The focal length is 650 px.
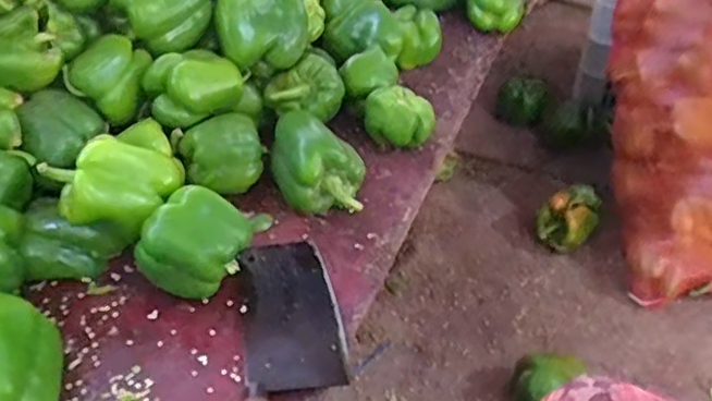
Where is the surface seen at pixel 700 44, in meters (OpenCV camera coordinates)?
(0.568, -0.257, 1.077)

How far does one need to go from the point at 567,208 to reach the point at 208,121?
67.5 centimetres

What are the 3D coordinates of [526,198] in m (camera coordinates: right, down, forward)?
(0.322, -0.003, 1.235)

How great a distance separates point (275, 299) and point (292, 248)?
0.226 ft

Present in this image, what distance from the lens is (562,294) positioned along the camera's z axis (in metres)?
1.061

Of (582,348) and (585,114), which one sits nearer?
(582,348)

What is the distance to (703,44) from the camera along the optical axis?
1.080 m

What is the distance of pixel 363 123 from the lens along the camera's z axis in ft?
2.659

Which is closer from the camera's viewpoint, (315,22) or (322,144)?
(322,144)

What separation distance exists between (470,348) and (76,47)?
670 mm

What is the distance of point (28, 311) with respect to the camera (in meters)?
0.538

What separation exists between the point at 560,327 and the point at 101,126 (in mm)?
716

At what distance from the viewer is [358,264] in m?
0.665

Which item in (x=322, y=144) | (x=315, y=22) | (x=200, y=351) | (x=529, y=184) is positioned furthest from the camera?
(x=529, y=184)

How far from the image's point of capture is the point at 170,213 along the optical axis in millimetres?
586

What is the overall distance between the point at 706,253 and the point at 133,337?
828mm

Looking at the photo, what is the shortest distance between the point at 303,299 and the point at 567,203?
0.644m

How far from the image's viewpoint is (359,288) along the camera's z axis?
640mm

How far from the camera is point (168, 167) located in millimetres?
619

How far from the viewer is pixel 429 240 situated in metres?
1.163

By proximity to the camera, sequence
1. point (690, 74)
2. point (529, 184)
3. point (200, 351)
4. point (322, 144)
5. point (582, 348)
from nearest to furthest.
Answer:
1. point (200, 351)
2. point (322, 144)
3. point (582, 348)
4. point (690, 74)
5. point (529, 184)

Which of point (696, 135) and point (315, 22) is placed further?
point (696, 135)

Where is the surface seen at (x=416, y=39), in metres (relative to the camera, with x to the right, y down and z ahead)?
(0.090, -0.238, 0.969)
